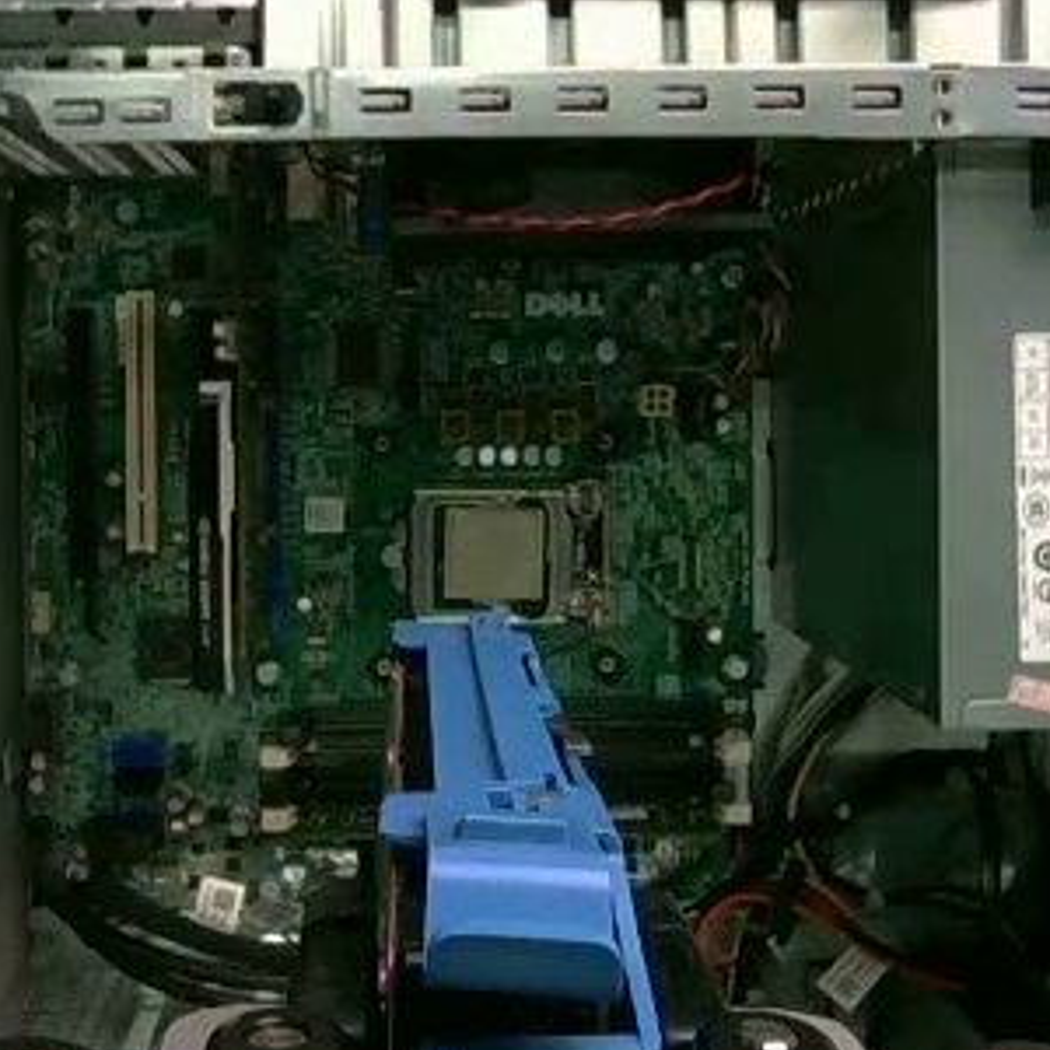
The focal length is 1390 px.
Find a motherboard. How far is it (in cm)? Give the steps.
Position in the image: (323, 411)
Edge pixels: (29, 542), (761, 542)
Span in pixels = 761 - 29 = 732 px
True span ≈ 24.4 cm
Distance = focal length · true span / span in pixels = 1390 · 24.4 / 732 = 46.3 cm
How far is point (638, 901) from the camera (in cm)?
14.0
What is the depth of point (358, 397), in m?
0.462
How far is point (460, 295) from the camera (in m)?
0.462
